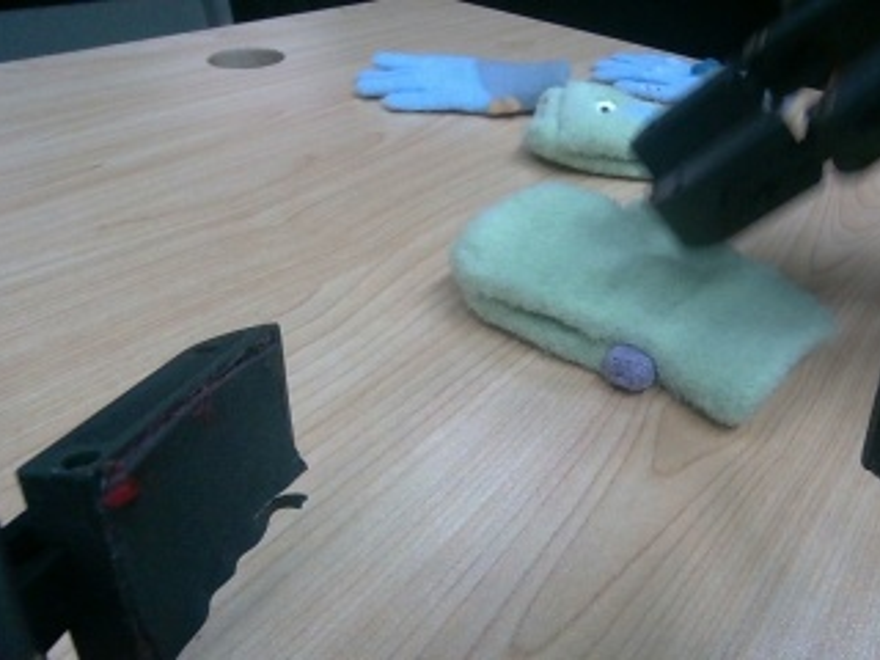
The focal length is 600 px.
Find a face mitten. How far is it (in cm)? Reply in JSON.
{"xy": [653, 309], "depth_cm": 18.1}
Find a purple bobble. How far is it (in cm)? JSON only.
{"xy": [631, 364], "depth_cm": 17.2}
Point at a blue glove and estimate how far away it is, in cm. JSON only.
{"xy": [653, 75], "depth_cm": 39.6}
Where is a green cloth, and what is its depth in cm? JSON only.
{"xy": [589, 119], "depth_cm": 28.7}
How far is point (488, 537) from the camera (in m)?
0.140
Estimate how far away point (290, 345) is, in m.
0.187
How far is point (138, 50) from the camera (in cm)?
41.5
